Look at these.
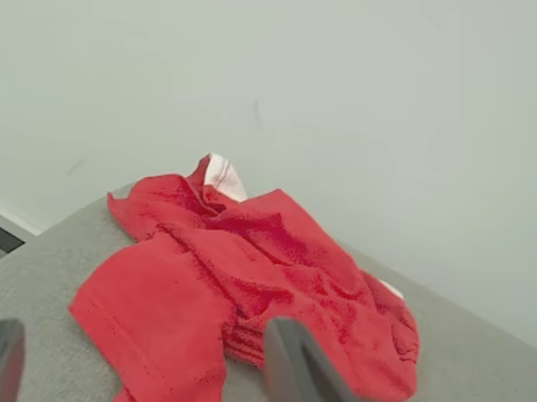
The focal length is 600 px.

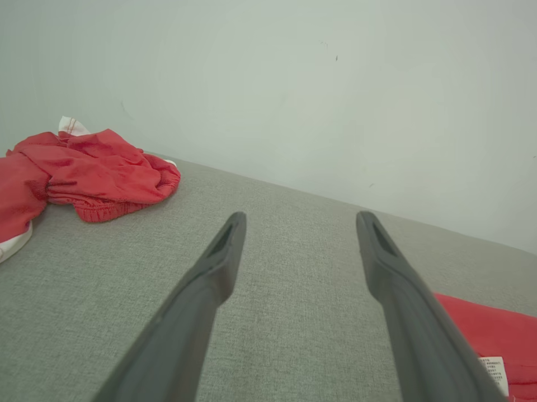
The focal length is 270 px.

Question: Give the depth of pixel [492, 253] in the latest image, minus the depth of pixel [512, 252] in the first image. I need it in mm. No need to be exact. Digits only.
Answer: -190

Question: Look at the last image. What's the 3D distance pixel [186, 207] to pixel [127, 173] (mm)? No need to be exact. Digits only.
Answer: 76

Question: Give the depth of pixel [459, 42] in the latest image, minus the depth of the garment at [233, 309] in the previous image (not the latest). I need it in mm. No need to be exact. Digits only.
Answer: 205

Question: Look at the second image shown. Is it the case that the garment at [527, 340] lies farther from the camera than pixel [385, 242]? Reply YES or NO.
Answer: YES

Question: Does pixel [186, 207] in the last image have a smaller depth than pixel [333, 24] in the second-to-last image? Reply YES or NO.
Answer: YES

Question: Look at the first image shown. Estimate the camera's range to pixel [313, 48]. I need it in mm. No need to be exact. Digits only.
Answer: 637

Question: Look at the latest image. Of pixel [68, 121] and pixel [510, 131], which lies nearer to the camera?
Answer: pixel [68, 121]

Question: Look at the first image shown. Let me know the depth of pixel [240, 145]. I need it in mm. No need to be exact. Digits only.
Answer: 683

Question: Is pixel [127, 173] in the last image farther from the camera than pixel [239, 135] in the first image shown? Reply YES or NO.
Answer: NO

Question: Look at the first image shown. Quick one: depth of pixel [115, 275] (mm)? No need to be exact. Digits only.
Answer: 320

